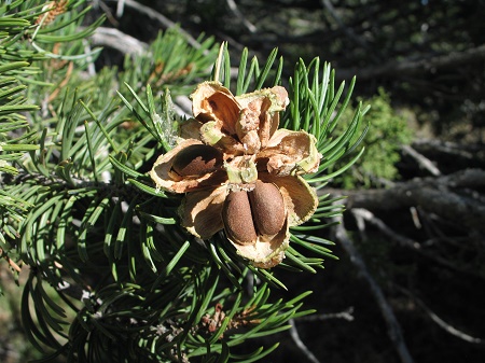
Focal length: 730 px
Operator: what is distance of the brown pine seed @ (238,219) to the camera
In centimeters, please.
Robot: About 17.8 centimeters.
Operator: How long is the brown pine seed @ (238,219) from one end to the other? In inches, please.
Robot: About 0.5 inches.
